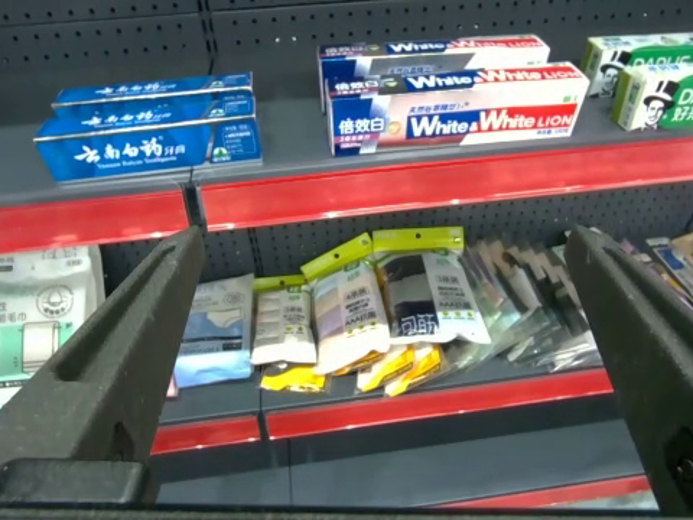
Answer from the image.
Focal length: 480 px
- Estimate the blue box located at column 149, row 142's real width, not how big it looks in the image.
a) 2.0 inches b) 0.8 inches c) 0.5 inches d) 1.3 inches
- a) 2.0 inches
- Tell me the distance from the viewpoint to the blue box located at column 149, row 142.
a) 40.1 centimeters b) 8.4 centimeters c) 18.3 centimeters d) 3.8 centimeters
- a) 40.1 centimeters
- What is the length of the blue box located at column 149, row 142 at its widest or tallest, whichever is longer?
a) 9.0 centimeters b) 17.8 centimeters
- b) 17.8 centimeters
